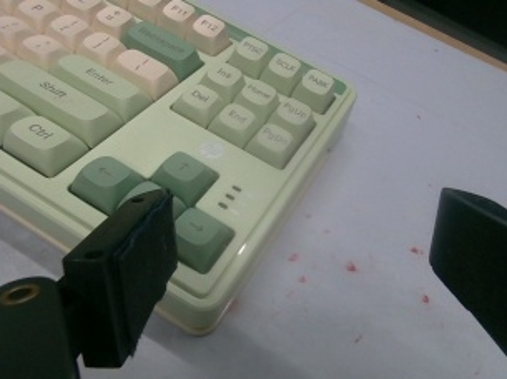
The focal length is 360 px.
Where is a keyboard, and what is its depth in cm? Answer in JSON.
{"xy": [100, 102], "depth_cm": 14.9}
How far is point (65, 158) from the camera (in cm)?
13.0
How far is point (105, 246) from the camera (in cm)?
6.7
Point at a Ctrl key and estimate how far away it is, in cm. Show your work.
Location: (39, 142)
Edges: (11, 124), (70, 162)
Size in pixels = √((70 - 11)² + (162 - 124)²) = 70 px
Physical size ≈ 2.4 cm
Distance = focal length × physical size / size in pixels = 360 × 2.4 / 70 = 12.3 cm
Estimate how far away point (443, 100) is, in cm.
29.3
